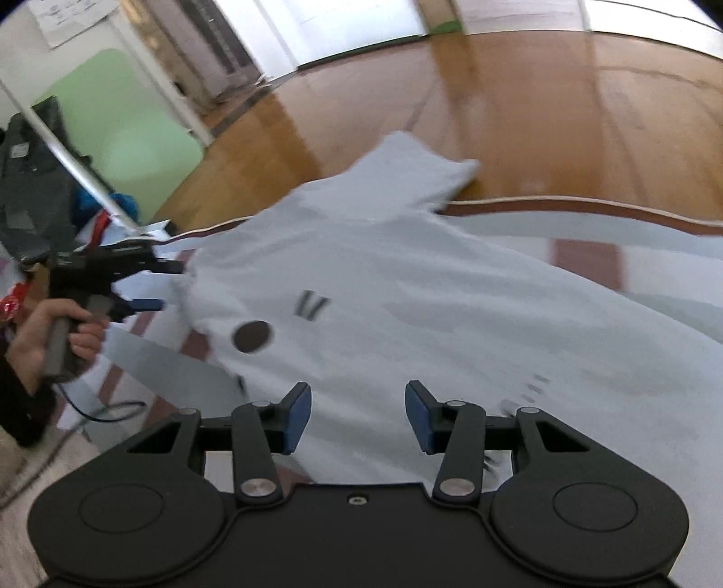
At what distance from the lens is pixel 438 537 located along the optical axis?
0.04 m

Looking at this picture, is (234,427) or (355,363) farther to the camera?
(355,363)

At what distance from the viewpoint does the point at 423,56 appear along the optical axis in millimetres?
781

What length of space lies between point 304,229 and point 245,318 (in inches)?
5.21

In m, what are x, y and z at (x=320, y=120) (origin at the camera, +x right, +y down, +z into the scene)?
(-0.084, -0.440, 0.701)

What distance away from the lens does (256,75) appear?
1.72m

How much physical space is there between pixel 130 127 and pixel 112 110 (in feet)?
0.30

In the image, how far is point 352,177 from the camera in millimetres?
435

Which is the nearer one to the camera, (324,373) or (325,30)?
(324,373)

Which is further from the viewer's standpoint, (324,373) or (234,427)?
(324,373)

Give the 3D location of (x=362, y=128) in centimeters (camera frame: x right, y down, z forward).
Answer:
(1.1, -34.0, 57.4)

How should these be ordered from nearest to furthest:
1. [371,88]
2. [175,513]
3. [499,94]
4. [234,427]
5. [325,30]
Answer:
1. [175,513]
2. [234,427]
3. [499,94]
4. [371,88]
5. [325,30]

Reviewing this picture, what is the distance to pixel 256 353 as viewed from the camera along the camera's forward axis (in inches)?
12.38

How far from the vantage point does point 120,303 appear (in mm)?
340

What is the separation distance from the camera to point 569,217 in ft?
0.88

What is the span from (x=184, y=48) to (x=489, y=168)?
2431 mm

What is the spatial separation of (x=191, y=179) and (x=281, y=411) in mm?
1039

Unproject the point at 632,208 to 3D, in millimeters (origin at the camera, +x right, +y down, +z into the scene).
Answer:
(278, -99, 238)

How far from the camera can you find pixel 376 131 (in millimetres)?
541

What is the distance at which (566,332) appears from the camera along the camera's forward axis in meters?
0.21

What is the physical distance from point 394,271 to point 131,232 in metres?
0.66

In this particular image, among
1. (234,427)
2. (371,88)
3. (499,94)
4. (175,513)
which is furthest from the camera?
(371,88)

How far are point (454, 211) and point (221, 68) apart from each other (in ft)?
7.75
